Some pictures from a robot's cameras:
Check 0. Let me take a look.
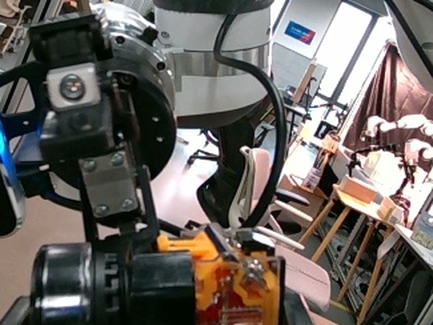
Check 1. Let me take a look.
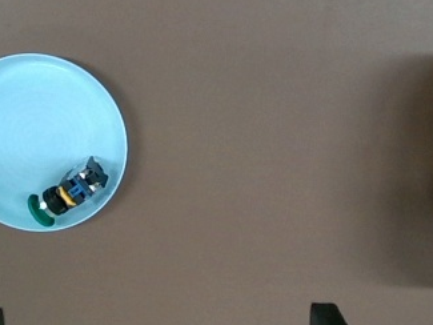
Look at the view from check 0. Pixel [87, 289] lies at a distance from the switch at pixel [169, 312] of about 2.3 cm.
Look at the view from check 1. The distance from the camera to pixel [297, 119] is 53.6 cm.
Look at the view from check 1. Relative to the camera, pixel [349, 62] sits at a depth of 52.2 cm.
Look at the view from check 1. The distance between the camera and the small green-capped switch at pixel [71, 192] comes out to 50.7 cm.
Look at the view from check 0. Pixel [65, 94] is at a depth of 20.1 cm.
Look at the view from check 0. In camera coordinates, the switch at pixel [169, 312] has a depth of 13.9 cm.
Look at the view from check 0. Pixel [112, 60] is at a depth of 22.4 cm.
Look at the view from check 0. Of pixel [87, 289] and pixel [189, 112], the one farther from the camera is pixel [189, 112].
